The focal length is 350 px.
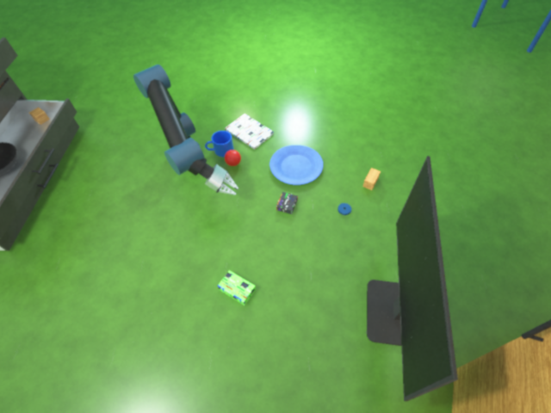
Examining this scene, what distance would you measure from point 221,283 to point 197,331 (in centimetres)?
17.5

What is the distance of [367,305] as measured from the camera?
3.984 feet

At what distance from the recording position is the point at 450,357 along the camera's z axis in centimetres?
67.2

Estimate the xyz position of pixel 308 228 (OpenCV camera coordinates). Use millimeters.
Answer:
(135, 88, 1411)

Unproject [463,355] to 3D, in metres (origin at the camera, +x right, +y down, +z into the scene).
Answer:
(0.611, 0.485, 1.114)

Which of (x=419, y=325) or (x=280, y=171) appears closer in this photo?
(x=419, y=325)

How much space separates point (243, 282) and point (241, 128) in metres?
0.810

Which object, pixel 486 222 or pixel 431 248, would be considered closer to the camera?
pixel 431 248

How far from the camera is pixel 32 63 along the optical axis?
6.952 feet

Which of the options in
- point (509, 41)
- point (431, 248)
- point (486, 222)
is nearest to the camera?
point (431, 248)

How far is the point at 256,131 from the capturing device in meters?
1.720

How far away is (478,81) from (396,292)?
1404mm

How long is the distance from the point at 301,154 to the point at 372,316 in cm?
78.9

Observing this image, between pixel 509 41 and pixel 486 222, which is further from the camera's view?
pixel 509 41

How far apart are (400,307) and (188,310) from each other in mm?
712

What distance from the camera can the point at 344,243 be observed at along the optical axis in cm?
136.6

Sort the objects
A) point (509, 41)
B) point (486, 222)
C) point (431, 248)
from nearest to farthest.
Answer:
point (431, 248)
point (486, 222)
point (509, 41)

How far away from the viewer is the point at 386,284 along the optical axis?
49.31 inches

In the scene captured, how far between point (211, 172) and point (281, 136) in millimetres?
519

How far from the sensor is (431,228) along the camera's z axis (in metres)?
0.864

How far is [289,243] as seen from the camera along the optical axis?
137.6 cm

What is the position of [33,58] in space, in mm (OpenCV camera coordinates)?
(-1421, -868, 2144)

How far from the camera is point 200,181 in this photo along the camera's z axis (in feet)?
5.142
